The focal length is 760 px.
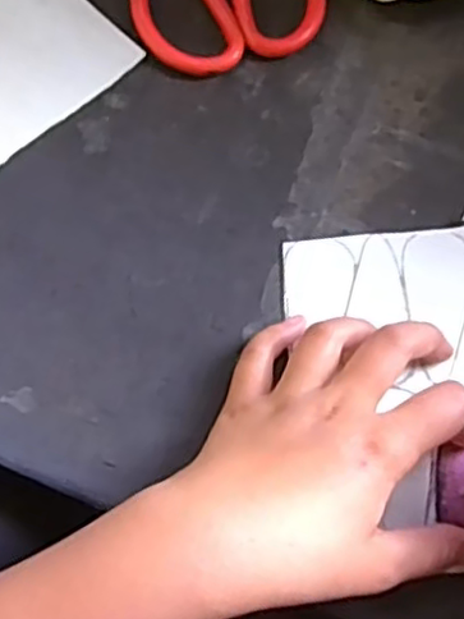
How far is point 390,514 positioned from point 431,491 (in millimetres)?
20

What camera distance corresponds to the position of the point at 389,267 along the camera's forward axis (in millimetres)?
374

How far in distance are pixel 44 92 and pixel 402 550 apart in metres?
0.266

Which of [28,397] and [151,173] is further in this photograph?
[151,173]

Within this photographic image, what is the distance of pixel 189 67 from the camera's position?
1.295ft

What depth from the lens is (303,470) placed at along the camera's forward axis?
0.291 m

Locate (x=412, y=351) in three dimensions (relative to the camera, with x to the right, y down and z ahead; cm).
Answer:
(7.1, 1.6, 32.9)

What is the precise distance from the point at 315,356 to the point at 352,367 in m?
0.016

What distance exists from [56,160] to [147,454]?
15.0cm

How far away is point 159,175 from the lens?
14.84 inches

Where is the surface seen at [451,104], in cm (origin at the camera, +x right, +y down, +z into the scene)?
(10.8, -10.4, 40.2)

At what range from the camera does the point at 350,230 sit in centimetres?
37.8

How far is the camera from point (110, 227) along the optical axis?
36.3 centimetres

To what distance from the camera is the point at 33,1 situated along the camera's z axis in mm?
384

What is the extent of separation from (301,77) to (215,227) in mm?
96

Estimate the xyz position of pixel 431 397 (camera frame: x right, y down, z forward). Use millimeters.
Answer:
(76, 34, 318)

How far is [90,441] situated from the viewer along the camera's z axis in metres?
0.338

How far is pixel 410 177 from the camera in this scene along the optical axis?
15.30 inches

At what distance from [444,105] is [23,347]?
24.2 centimetres
